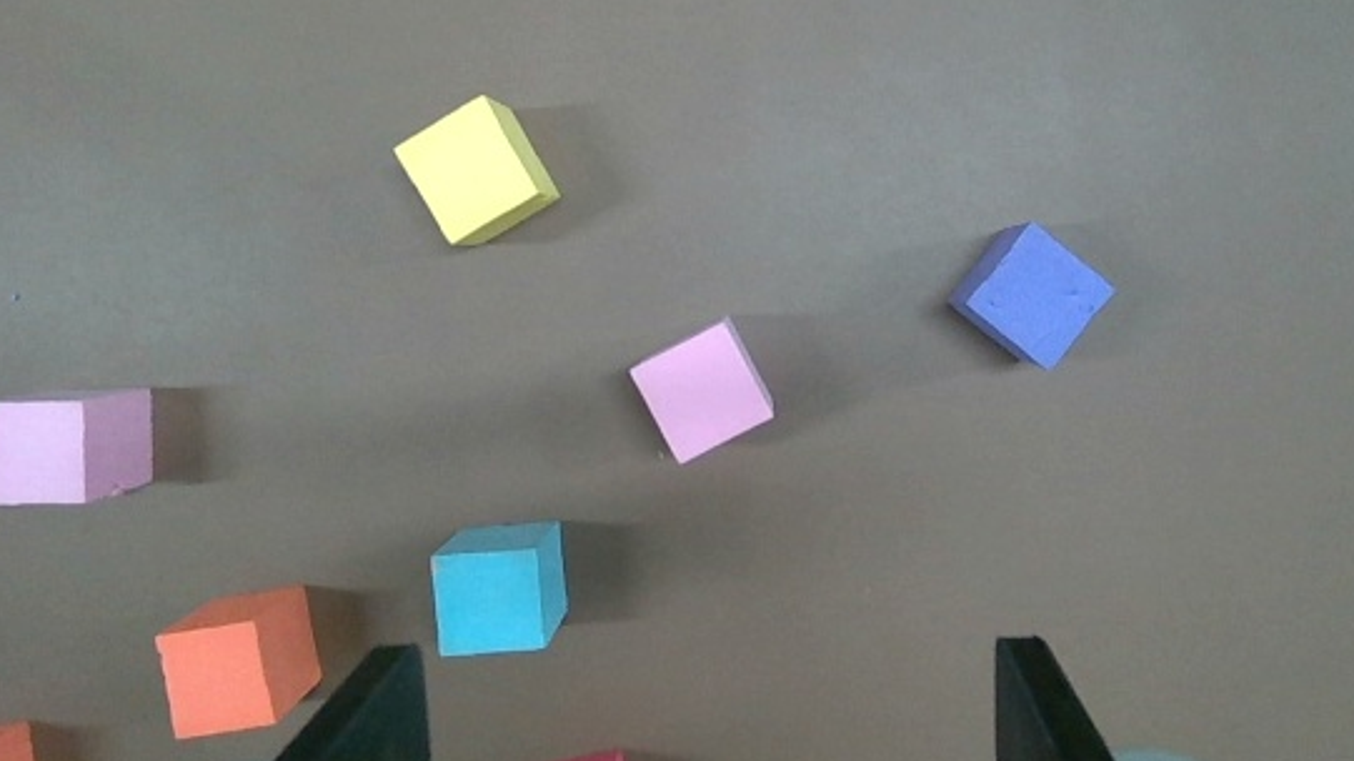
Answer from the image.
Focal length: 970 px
In the camera view, does sliding the yellow cube seen at (474, 163) away from the pink block seen at (702, 384) mean moving it left or right?
A: right
B: left
B
If the image were displayed upside down on a monitor, which of the pink block seen at (702, 384) or the yellow cube seen at (474, 163) would a viewer see further up the screen?
A: the yellow cube
B: the pink block
B
Which side edge of the image is the pink block seen at (702, 384) not nearer to than the yellow cube seen at (474, 163), right or left?
A: left
B: right
A
If rows were numbered upward starting from the bottom edge, which of the orange block seen at (239, 659) or the pink block seen at (702, 384) would be in a lower-numbered row?
A: the pink block
B: the orange block
B
